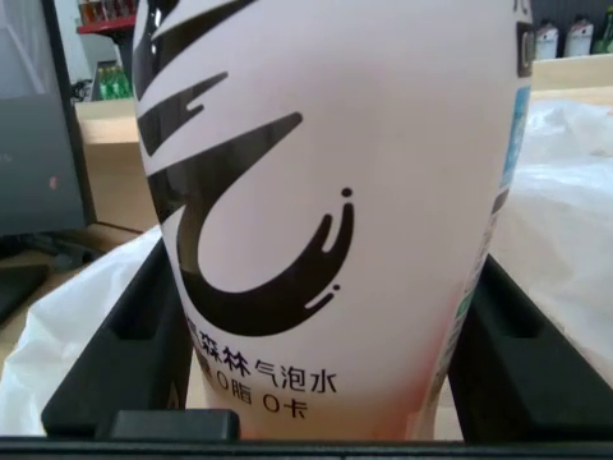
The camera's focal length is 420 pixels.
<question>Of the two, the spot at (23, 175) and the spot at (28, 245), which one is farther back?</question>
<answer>The spot at (28, 245).</answer>
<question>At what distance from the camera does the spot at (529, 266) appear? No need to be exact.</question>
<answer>19cm.</answer>
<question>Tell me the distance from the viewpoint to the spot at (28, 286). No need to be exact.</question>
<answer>44cm.</answer>
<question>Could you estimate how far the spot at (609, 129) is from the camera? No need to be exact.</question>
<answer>17cm.</answer>
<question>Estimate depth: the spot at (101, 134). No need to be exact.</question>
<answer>31cm.</answer>
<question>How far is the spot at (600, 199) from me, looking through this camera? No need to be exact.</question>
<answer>16cm.</answer>
